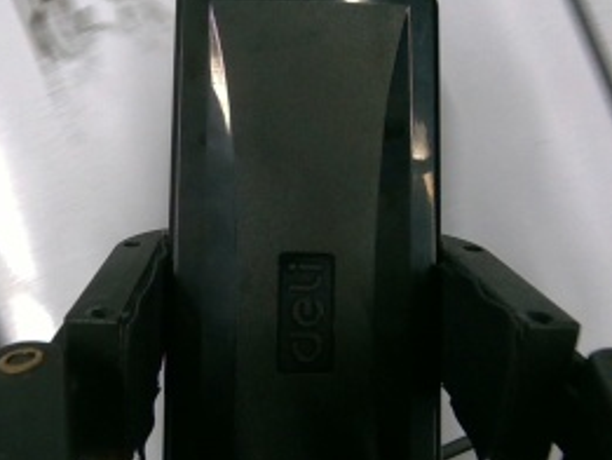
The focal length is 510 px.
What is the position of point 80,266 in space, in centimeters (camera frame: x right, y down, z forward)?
(-5.1, 0.8, 11.0)

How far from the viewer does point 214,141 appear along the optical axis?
0.080 m

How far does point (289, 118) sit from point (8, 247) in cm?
7.3

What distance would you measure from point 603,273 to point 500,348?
0.080 m

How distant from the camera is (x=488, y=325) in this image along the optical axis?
0.235ft

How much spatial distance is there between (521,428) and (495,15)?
0.341ft

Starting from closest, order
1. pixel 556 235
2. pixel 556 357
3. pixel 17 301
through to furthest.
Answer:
1. pixel 556 357
2. pixel 17 301
3. pixel 556 235

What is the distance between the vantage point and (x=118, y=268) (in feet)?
0.253

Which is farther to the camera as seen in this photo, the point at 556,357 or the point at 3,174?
the point at 3,174

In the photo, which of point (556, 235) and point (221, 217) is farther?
point (556, 235)

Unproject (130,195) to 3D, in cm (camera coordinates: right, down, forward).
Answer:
(-4.0, -0.8, 11.3)

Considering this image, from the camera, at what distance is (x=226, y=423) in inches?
3.03

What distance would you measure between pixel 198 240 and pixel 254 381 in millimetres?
23

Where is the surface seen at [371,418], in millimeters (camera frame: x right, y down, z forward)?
(10, 29, 79)

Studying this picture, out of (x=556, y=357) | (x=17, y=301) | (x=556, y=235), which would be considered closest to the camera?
(x=556, y=357)

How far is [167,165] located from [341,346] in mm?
61

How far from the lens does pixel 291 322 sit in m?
0.079

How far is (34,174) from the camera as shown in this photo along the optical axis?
4.31 inches

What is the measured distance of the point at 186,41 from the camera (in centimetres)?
8.0

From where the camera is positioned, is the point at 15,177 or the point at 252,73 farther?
the point at 15,177

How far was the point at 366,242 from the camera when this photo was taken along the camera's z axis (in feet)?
0.268

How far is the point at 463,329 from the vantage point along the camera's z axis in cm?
7.8

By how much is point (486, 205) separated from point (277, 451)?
80 millimetres
